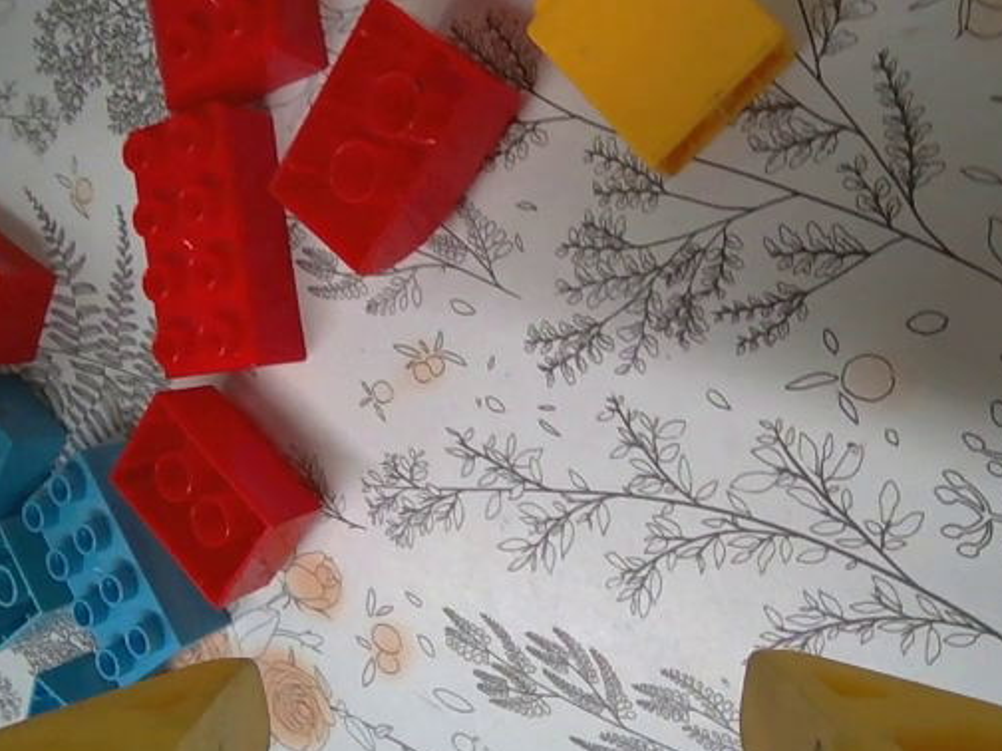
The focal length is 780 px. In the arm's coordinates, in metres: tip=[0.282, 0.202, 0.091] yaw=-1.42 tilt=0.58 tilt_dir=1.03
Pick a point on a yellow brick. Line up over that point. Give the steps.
Yellow brick: pixel (659, 36)
Going straight down, the gripper lands at: (669, 534)
Error right in the picture ~ 0.002 m
Error up in the picture ~ 0.096 m
Picture right, in the arm's axes = (cos(yaw), sin(yaw)) = (cos(-1.42), sin(-1.42)) = (0.150, -0.989)
Picture up, in the arm's axes = (-sin(yaw), cos(yaw)) = (0.989, 0.150)
Move = error right * picture right + error up * picture up = 0.002 * (0.150, -0.989) + 0.096 * (0.989, 0.150) = (0.095, 0.012) m
New position = tip + move = (0.282, 0.202) + (0.095, 0.012) = (0.377, 0.214) m
Length of the move = sqrt(0.095**2 + 0.012**2) = 0.096 m
Lined up to begin with (within 0.02 m)? 0.096 >= 0.02, so no
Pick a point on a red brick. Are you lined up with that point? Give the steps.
Red brick: pixel (215, 491)
Going straight down, the gripper lands at: (669, 534)
Error right in the picture ~ -0.107 m
Error up in the picture ~ 0.005 m
Picture right, in the arm's axes = (cos(yaw), sin(yaw)) = (cos(-1.42), sin(-1.42)) = (0.150, -0.989)
Picture up, in the arm's axes = (-sin(yaw), cos(yaw)) = (0.989, 0.150)
Move = error right * picture right + error up * picture up = -0.107 * (0.150, -0.989) + 0.005 * (0.989, 0.150) = (-0.011, 0.107) m
New position = tip + move = (0.282, 0.202) + (-0.011, 0.107) = (0.271, 0.309) m
Length of the move = sqrt((-0.011)**2 + 0.107**2) = 0.108 m
Lined up (within 0.02 m)? 0.108 >= 0.02, so no
